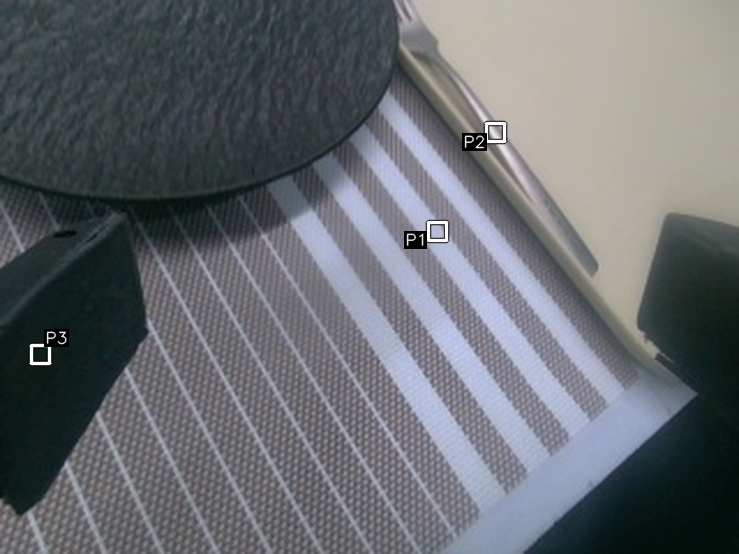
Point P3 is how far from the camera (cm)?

6.2 centimetres

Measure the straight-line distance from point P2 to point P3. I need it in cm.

21.2 centimetres

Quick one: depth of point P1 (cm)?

21.0 centimetres

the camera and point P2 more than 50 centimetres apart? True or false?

false

